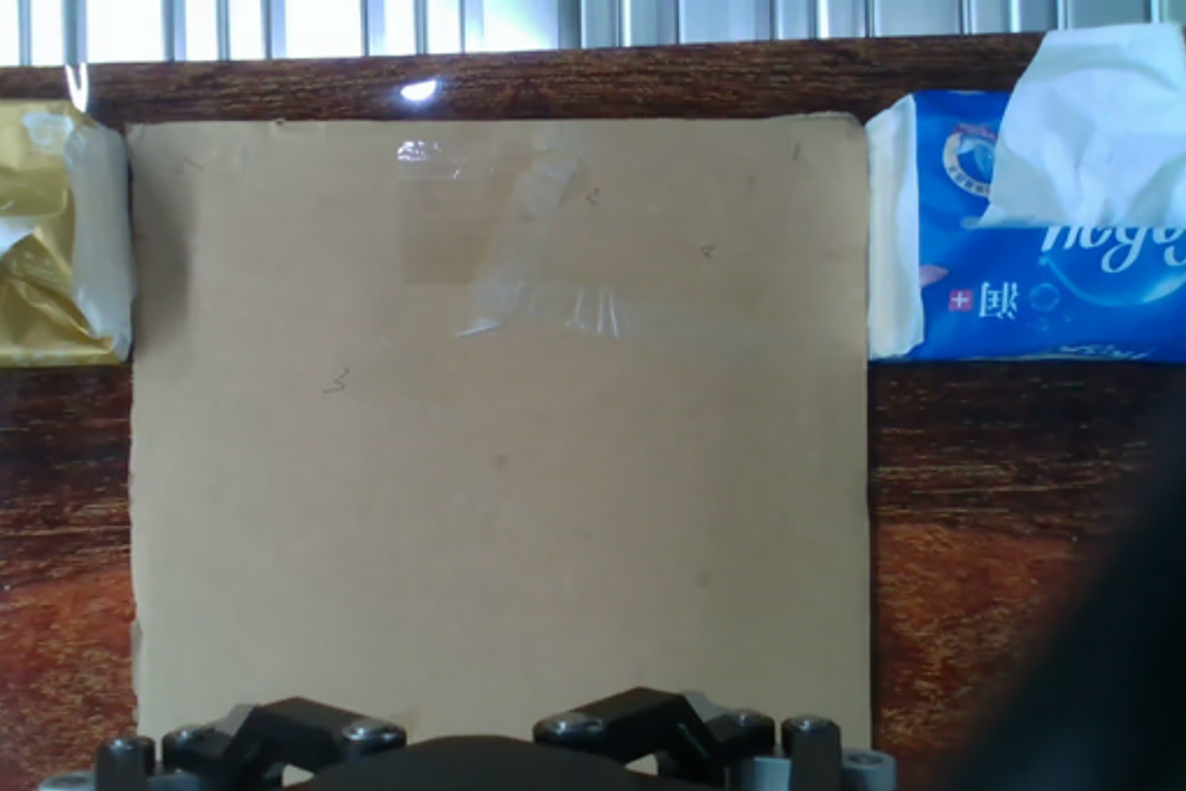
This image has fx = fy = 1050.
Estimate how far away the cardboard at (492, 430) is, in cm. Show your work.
Actual size ~ 28.7 cm
Edges: (133, 430), (863, 430)
Apparent size = 863 - 133 = 730 px
Distance = focal length * actual size / apparent size = 1050 * 28.7 / 730 = 41.3 cm
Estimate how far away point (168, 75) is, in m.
0.41
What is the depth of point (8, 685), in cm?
41.3
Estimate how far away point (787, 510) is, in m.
0.41
